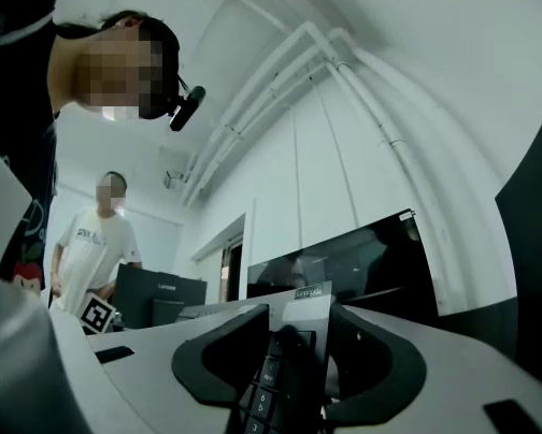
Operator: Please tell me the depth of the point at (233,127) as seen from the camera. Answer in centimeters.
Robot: 180.6 cm
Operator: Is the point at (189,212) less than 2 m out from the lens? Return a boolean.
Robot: false
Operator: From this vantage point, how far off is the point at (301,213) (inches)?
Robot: 33.7 in
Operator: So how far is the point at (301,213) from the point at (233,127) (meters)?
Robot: 1.535 m
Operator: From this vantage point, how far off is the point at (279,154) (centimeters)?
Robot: 132.5 cm
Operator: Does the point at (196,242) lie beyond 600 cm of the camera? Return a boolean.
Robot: false
